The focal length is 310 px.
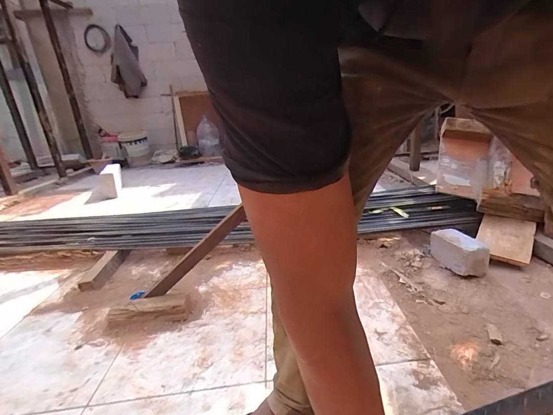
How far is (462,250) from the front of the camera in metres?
1.00

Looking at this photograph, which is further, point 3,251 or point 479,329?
point 3,251

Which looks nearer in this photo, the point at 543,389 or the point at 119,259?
the point at 543,389

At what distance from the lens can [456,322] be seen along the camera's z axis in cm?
84.3

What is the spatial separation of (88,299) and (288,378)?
909 millimetres

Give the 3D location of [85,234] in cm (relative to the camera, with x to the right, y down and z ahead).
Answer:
(-86.1, 12.3, 151.6)

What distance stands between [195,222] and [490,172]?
133.7 cm

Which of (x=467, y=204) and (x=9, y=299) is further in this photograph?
(x=467, y=204)

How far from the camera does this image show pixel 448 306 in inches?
35.98

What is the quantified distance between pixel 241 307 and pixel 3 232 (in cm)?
123.3

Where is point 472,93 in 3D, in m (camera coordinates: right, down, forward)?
(0.234, -0.136, 0.356)

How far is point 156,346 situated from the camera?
2.905 ft

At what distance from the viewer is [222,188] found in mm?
2855

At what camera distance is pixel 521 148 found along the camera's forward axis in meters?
0.38

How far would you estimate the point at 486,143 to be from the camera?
1297 millimetres

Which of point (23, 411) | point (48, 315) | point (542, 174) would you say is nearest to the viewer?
point (542, 174)

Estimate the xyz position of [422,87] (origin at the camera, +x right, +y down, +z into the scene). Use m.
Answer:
(0.180, -0.148, 0.373)

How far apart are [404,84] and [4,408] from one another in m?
1.01

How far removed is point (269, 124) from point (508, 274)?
3.780ft

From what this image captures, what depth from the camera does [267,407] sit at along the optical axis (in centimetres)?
56.9

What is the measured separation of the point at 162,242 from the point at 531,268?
1.44 meters

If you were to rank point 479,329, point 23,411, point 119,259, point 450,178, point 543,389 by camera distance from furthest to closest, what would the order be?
point 119,259
point 450,178
point 479,329
point 23,411
point 543,389

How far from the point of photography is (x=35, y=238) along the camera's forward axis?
147.5 cm
